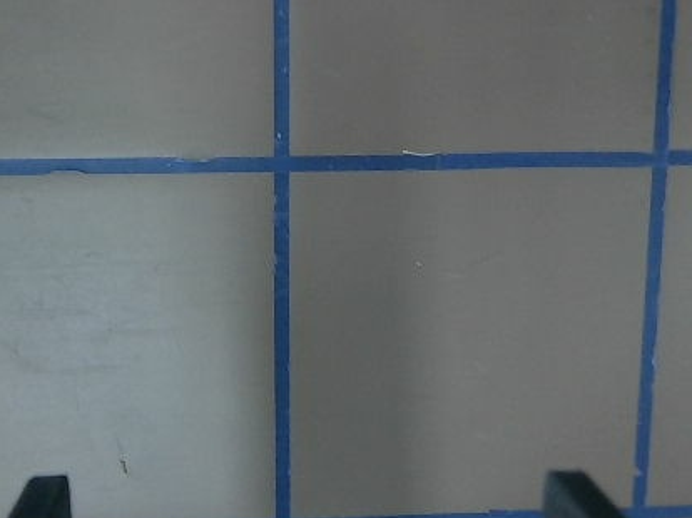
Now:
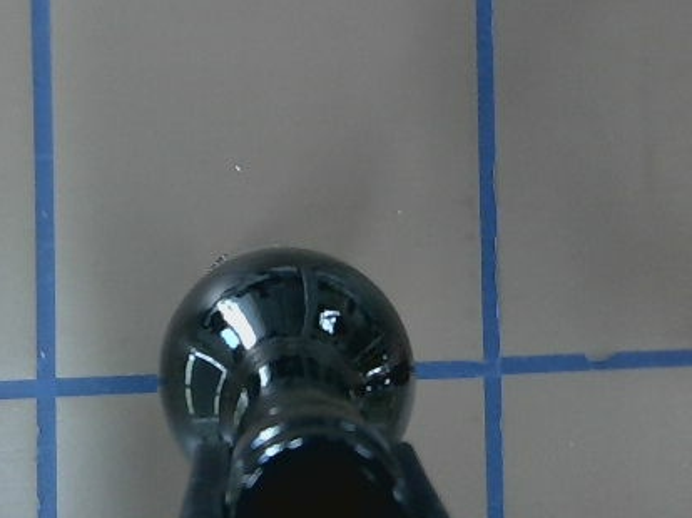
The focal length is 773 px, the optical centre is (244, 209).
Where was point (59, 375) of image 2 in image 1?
[292, 153]
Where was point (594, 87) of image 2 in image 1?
out of view
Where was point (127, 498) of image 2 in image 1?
[346, 257]
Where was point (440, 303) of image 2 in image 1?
[619, 100]
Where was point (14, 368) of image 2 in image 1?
[255, 146]
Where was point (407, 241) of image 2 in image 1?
[594, 45]
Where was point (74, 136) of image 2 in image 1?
out of view
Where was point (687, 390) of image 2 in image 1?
out of view
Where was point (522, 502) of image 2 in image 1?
[676, 272]
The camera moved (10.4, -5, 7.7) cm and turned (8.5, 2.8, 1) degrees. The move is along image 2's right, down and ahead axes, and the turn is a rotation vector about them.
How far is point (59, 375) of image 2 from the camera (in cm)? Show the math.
Same point in image 1: (292, 153)
Lens distortion: small
Corrected for the turn = (292, 153) rotated by (-8.5, -2.8, -1) degrees = (254, 267)
Parallax in x = 254 - 59 = 195 px
Pixels from centre = 254 - 244 = 10 px
Depth = (focal length · move right - pixels from centre · move ahead) / parallax = (773 · 10.4 - 10 · 7.7) / 195 = (8039.2 - 77) / 195 = 7962.2 / 195 = 40.8 cm
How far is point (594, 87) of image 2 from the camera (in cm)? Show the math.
Same point in image 1: out of view, so can't triangulate
Estimated depth ≈ 43.7 cm
